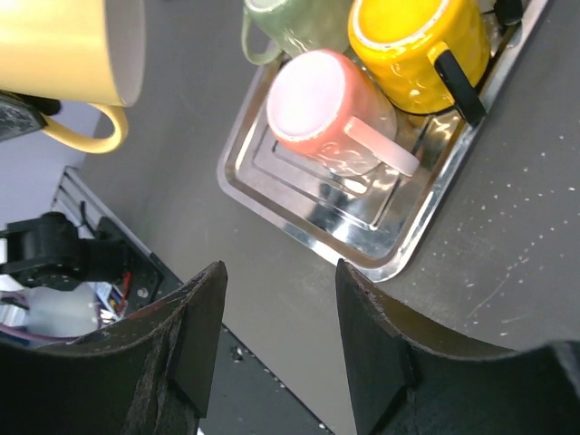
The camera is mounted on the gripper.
### If objects in the photo were listed from top to bottom, which of the handle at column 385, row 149 or the yellow mug at column 423, row 49 would come later?
The handle.

### Turn this picture through a half turn: is the yellow mug at column 423, row 49 then on the right or left of it?
Left.

### Pulling a blind down over this picture from the top, which disappears first: the handle or the yellow mug at column 423, row 49?
The yellow mug.

### If a horizontal line sweeps down the photo from its top edge, which would it touch first, the green mug at column 301, row 26 or the pink mug at column 329, row 115?
The green mug.

### Gripper's trailing side when heading for the handle, camera view: left or right?
Left.

### If x-coordinates increased from the right edge toward the left edge, would the green mug at column 301, row 26 have a higher x-coordinate than the yellow mug at column 423, row 49?
Yes.

